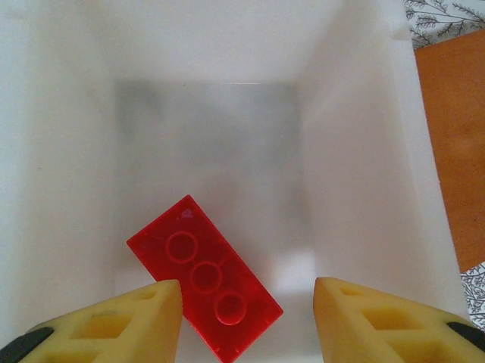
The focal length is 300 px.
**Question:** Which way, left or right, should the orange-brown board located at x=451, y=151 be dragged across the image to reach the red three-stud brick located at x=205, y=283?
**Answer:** left

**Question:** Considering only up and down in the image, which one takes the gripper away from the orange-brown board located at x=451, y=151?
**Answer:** down

